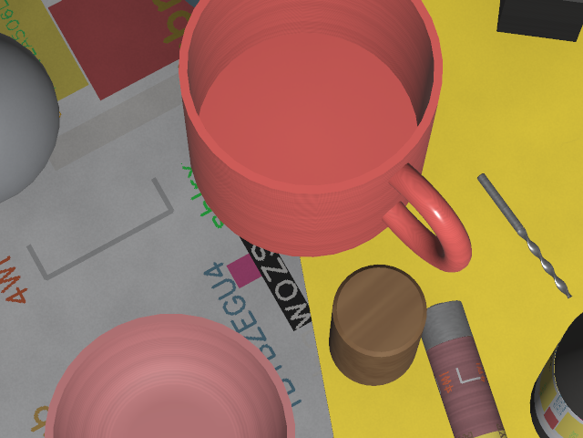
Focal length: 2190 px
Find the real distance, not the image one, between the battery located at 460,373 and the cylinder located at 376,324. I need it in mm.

51 mm

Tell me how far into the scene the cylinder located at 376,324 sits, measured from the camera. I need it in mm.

761 mm

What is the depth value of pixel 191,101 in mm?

749 mm

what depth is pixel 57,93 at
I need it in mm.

843 mm

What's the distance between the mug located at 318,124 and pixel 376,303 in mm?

99 mm

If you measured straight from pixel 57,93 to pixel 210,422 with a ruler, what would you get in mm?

142 mm

